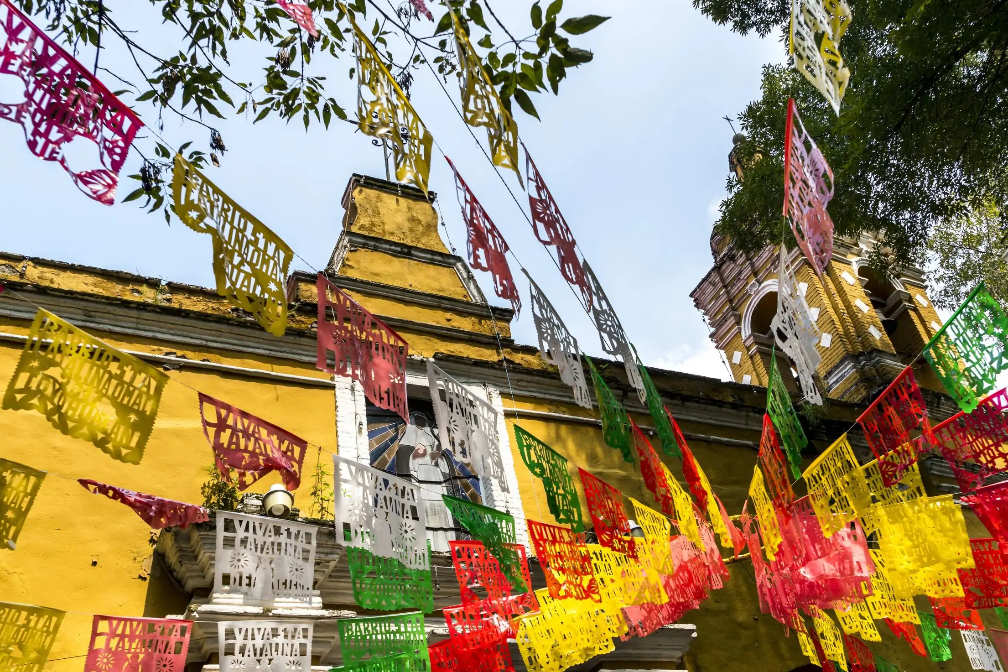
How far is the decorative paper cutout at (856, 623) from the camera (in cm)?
516.0
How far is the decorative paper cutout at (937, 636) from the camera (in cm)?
603.5
